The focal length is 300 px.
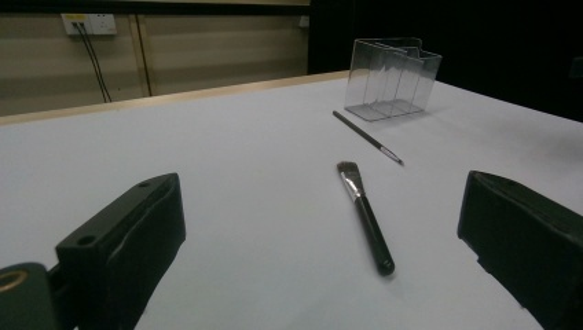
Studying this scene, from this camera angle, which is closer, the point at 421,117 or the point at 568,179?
the point at 568,179

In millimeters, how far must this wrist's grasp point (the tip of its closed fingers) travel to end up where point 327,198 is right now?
160

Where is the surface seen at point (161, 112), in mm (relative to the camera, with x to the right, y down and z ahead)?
(-173, -71, 395)

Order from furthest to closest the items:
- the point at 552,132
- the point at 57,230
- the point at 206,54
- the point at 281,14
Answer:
the point at 206,54
the point at 281,14
the point at 552,132
the point at 57,230

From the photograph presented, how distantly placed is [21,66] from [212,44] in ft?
2.511

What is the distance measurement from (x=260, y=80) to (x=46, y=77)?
0.996 m

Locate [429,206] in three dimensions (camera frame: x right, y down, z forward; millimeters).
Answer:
(125, 38, 271)

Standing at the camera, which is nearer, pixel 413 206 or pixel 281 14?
pixel 413 206

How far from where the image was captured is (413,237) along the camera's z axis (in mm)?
237

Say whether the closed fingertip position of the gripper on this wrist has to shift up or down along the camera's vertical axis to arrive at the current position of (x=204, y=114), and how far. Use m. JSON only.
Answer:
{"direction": "up", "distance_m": 0.075}

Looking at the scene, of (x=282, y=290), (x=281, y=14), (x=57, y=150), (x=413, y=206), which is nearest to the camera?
(x=282, y=290)

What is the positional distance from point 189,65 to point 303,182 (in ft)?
4.617

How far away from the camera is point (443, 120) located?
44.9 cm

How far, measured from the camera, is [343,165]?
12.08 inches

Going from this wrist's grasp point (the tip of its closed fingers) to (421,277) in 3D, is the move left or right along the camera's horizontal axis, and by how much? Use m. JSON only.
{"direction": "right", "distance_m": 0.079}

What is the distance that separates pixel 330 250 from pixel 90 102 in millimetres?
1443

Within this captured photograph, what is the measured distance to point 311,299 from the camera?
0.184m

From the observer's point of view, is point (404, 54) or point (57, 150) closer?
point (57, 150)

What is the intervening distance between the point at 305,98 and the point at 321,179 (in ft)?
0.736

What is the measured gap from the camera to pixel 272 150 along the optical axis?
13.17 inches

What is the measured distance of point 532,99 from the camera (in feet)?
2.419

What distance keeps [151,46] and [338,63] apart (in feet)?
2.789

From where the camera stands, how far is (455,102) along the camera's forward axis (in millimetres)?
521

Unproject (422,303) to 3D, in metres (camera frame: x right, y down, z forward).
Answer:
(0.083, 0.087, 0.188)

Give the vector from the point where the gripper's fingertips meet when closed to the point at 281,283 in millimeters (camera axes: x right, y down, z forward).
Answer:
(-17, 69, 78)

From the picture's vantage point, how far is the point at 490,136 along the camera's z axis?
1.349ft

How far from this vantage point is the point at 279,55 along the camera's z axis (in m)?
1.762
